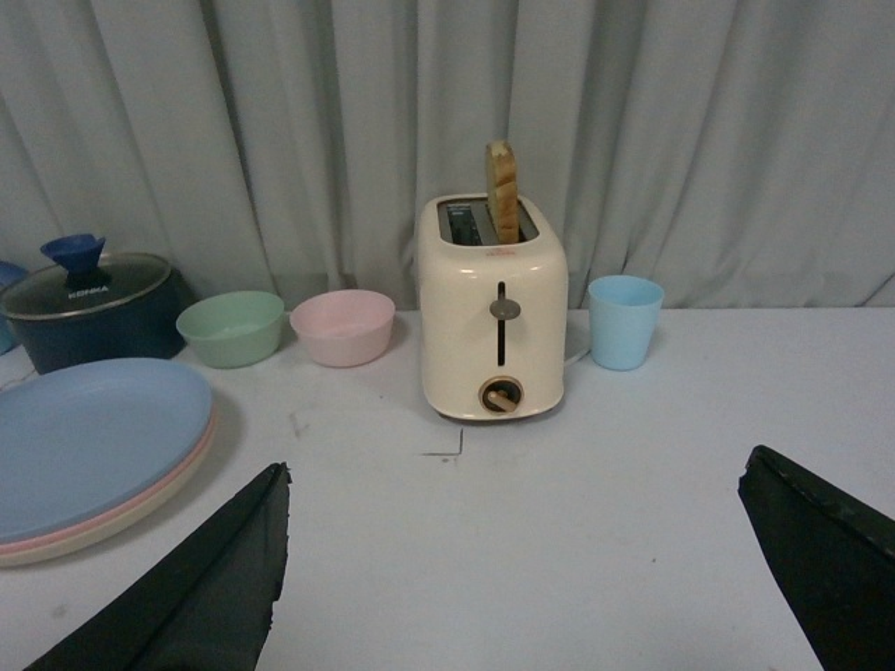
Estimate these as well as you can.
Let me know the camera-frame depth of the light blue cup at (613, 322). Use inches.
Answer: Roughly 22.3 in.
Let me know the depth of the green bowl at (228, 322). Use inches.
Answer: Roughly 26.5 in.
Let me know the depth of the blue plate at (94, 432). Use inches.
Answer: Roughly 20.2 in.
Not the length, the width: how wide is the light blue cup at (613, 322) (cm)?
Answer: Looks like 6.5 cm.
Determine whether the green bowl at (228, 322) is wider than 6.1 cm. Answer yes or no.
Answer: Yes.
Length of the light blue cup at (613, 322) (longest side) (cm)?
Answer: Maybe 10.3 cm.
